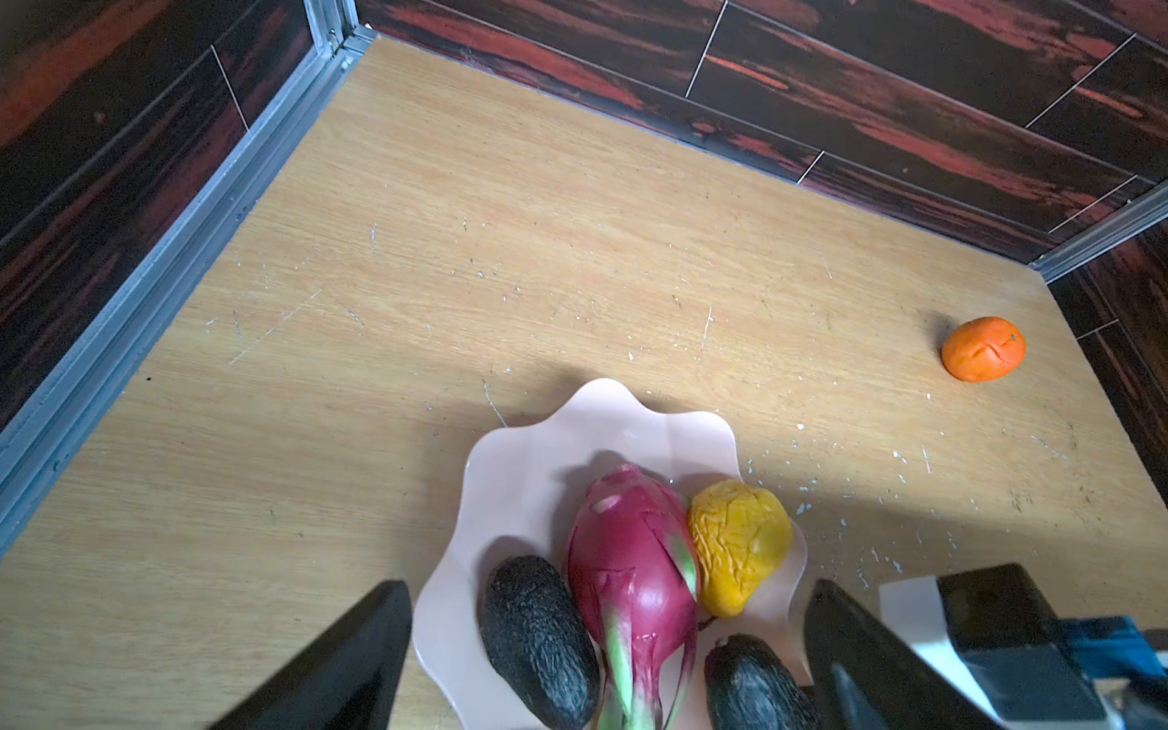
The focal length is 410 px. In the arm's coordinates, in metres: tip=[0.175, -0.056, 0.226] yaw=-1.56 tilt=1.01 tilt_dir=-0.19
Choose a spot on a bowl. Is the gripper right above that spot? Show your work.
Bowl: at (536, 455)
Going straight down, the gripper lands at: (506, 602)
Gap right in the image ≈ 0.016 m
Gap up in the image ≈ 0.086 m
Image right, in the arm's axes = (cos(yaw), sin(yaw)) = (cos(-1.56), sin(-1.56)) = (0.011, -1.000)
Image up, in the arm's axes = (-sin(yaw), cos(yaw)) = (1.000, 0.011)
Move = gap right × image right + gap up × image up = 0.016 × (0.011, -1.000) + 0.086 × (1.000, 0.011) = (0.086, -0.015) m
Target = tip + move = (0.175, -0.056) + (0.086, -0.015) = (0.261, -0.071) m
Distance to move = √(0.086² + (-0.015)²) = 0.087 m
Lined up (within 0.02 m)? 0.087 ≥ 0.02, so no
